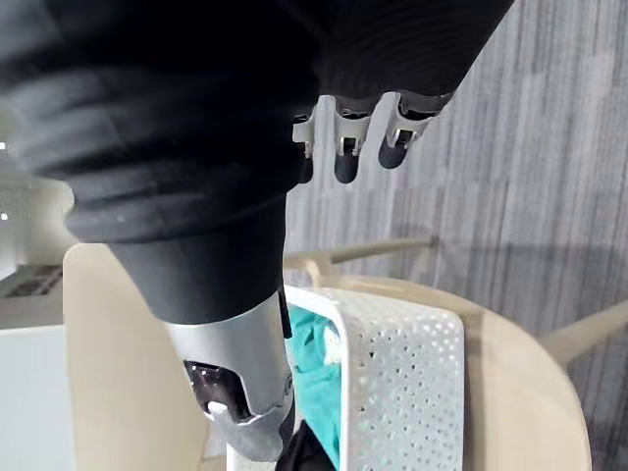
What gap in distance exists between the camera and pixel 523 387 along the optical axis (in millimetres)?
218

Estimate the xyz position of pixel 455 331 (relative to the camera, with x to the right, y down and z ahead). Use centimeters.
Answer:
(10.8, 6.2, 21.5)

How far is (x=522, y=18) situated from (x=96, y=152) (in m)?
0.859

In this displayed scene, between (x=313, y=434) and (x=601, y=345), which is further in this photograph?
(x=601, y=345)

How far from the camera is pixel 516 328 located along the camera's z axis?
0.720 feet

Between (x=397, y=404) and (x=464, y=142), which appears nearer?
(x=397, y=404)

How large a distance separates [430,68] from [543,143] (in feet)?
2.210

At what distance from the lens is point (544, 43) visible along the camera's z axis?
572mm

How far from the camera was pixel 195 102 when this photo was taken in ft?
0.158

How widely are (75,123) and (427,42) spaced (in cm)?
7.4

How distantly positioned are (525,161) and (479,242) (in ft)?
0.617

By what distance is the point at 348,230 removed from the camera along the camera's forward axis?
1.067 metres

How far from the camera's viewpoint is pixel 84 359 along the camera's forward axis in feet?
1.401

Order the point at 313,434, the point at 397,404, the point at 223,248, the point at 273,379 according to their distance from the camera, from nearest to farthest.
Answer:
1. the point at 223,248
2. the point at 273,379
3. the point at 397,404
4. the point at 313,434

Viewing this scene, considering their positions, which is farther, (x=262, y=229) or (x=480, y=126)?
(x=480, y=126)

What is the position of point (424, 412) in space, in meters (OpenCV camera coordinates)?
(0.078, 0.111, 0.197)

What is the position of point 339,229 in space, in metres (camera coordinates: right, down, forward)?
(0.124, -0.063, 1.120)

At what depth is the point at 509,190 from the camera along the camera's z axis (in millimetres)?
627

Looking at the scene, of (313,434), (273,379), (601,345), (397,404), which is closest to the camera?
(273,379)

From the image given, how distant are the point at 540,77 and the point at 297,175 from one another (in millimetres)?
755

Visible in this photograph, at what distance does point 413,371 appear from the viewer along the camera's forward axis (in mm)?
194

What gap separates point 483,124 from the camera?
0.674 metres

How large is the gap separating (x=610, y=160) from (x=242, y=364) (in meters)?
0.694
